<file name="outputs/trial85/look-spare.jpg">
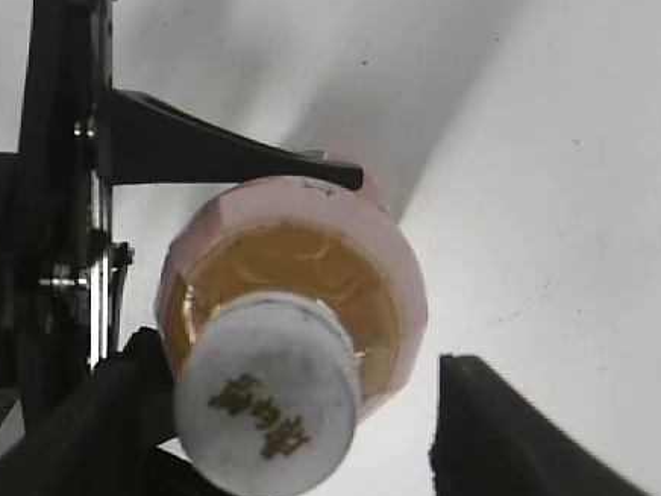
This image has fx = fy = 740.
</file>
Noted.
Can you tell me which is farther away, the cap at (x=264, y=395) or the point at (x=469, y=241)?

The point at (x=469, y=241)

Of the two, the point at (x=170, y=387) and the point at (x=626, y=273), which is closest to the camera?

The point at (x=170, y=387)

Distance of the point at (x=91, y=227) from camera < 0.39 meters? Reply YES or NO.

YES

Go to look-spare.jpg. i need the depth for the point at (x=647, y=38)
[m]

~0.302 meters

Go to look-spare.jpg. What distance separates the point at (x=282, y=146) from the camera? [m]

~0.324 meters

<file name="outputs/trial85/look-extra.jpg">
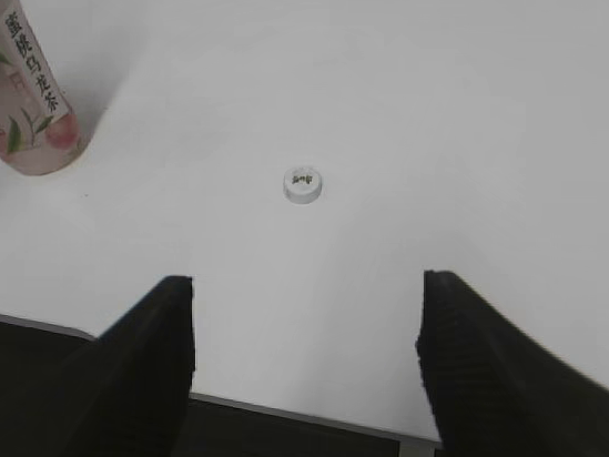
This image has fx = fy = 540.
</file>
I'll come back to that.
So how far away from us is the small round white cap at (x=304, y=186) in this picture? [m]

~0.417 meters

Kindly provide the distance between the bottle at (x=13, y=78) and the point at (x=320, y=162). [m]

~0.225 meters

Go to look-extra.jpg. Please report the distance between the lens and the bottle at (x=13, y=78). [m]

~0.367 meters

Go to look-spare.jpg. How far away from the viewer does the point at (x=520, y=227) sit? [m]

~0.320 meters

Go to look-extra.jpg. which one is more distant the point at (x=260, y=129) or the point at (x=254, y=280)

The point at (x=260, y=129)

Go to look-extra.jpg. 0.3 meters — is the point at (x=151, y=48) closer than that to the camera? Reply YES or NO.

NO

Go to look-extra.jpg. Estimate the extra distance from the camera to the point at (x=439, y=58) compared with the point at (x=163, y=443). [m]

~0.413 meters

